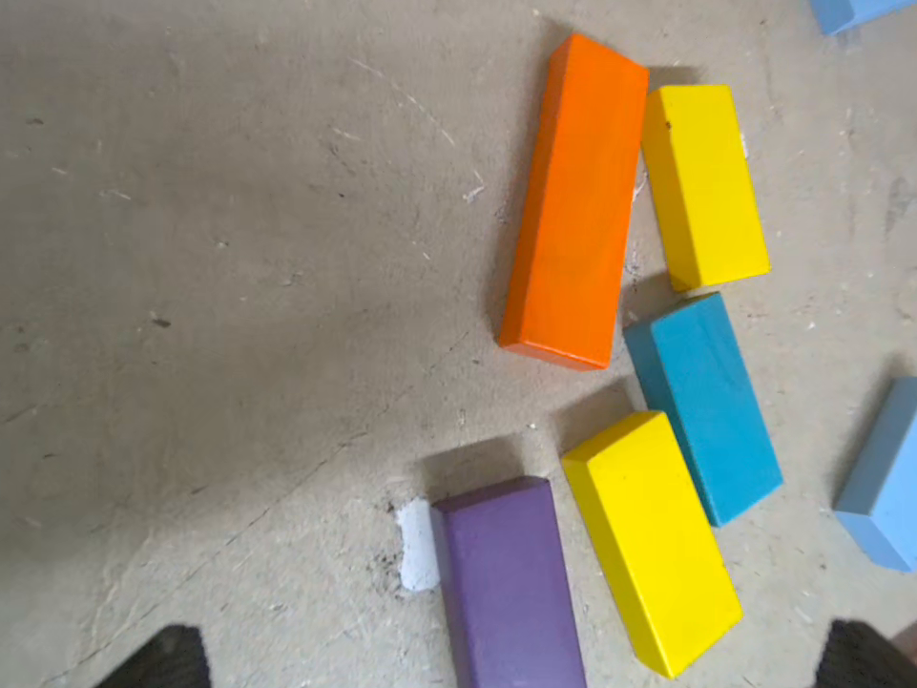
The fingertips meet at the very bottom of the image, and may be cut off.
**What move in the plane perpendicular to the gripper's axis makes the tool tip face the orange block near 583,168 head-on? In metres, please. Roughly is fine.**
Right by 0.02 meters and up by 0.04 meters.

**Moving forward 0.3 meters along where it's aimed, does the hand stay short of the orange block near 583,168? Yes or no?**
No.

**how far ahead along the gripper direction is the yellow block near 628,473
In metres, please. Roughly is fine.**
0.07 meters.

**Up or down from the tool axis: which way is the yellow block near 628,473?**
Down.

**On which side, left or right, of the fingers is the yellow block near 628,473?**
Right.

